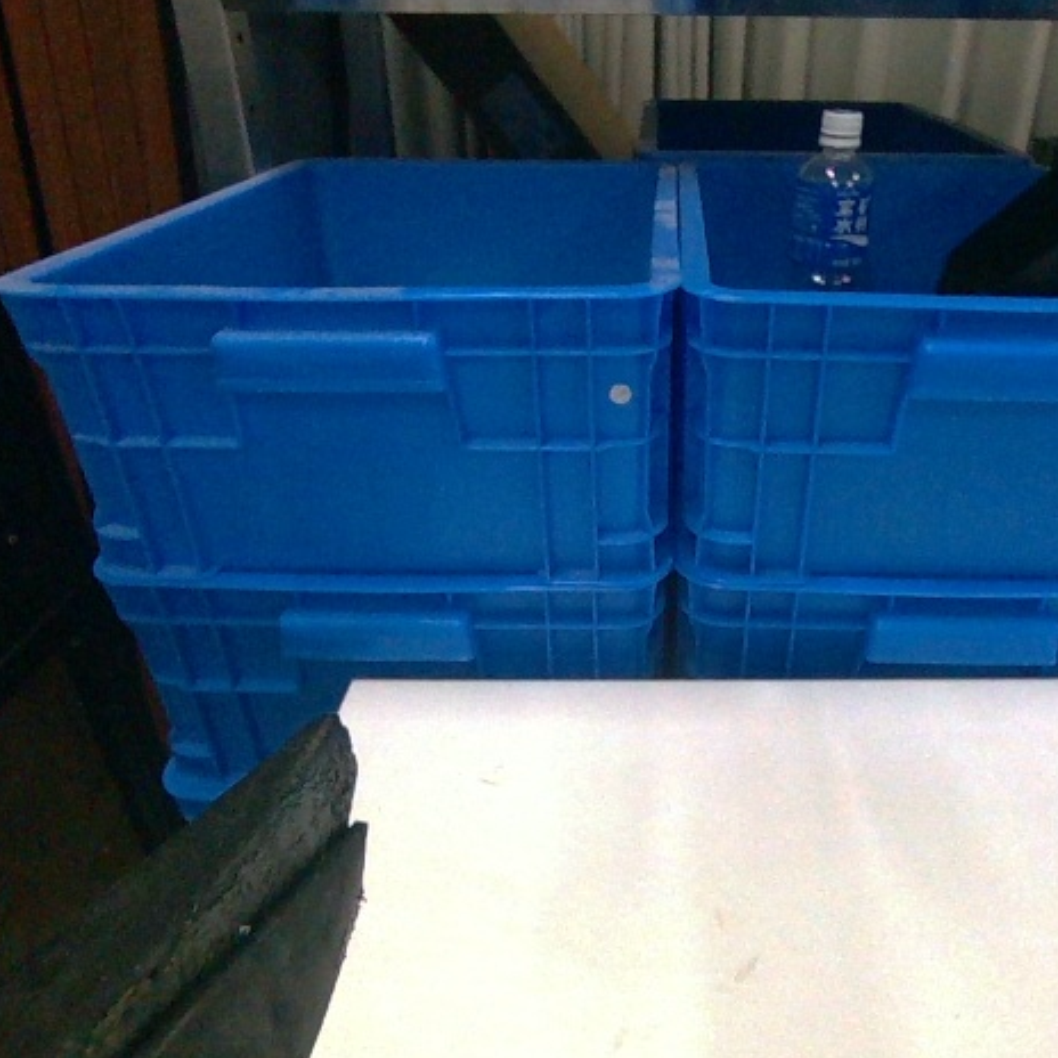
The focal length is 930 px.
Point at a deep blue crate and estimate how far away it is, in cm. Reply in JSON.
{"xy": [345, 365], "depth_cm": 41.1}
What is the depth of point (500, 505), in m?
0.463
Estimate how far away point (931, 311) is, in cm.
41.0
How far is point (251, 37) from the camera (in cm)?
70.6
